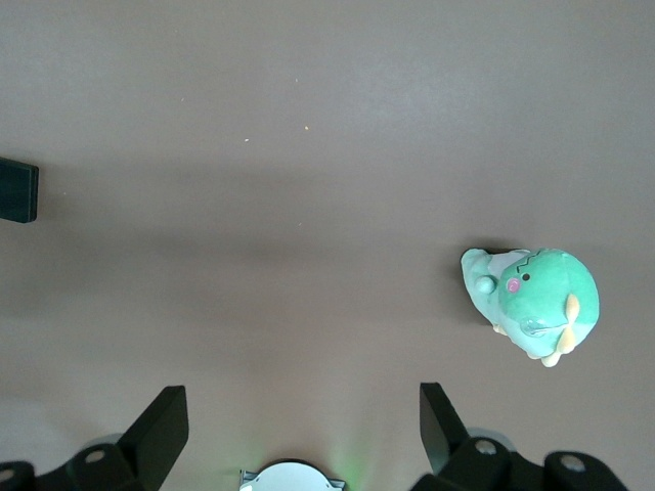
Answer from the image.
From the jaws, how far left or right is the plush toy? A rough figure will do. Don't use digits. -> Right: twenty-four centimetres
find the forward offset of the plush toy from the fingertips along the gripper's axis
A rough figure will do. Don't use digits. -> Twenty-six centimetres
